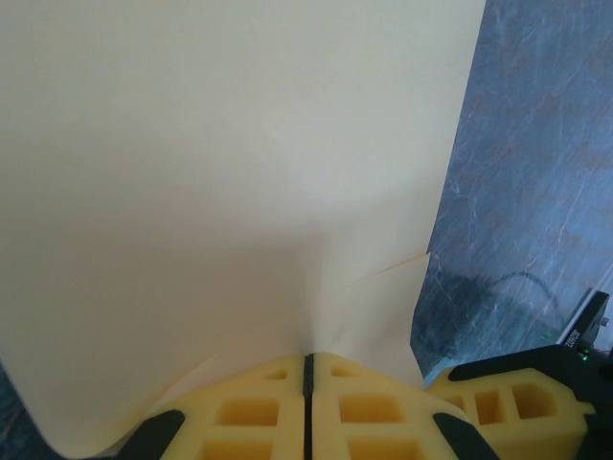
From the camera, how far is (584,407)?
100 millimetres

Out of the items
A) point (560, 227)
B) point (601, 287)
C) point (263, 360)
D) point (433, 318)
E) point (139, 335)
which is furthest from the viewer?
point (601, 287)

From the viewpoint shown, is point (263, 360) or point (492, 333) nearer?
point (263, 360)

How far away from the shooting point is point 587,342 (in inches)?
14.53

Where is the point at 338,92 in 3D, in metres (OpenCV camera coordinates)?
(0.007, -0.027, 0.075)

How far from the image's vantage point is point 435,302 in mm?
134

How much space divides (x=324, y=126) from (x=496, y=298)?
0.146 meters

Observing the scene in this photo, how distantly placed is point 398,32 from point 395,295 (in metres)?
0.071

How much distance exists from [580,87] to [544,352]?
0.128m

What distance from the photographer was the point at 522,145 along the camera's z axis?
0.475ft

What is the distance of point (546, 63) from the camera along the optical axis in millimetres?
137

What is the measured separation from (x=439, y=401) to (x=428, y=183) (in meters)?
0.061

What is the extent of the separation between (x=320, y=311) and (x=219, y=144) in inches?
1.93

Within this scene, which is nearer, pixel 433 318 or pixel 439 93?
pixel 439 93

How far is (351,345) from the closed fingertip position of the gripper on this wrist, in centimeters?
1.7

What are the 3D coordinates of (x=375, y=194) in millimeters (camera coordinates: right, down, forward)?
(18, -9, 92)

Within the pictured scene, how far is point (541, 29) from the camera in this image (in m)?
0.126

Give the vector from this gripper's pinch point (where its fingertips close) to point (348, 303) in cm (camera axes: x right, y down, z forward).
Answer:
(1.1, -1.6, 0.5)

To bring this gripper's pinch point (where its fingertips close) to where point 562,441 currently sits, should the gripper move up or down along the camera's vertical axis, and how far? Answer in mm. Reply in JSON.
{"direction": "down", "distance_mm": 21}

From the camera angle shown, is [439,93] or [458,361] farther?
[458,361]

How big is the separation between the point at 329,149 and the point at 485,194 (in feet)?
0.273

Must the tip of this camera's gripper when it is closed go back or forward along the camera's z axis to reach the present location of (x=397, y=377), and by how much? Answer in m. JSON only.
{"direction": "forward", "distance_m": 0.038}

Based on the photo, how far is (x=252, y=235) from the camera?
0.071 metres

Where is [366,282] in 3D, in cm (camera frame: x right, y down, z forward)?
(1.7, 1.4, 10.1)

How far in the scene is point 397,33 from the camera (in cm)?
8.1

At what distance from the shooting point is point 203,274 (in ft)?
0.219

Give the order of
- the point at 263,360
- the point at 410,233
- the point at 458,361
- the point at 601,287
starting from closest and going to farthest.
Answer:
the point at 263,360 < the point at 410,233 < the point at 458,361 < the point at 601,287
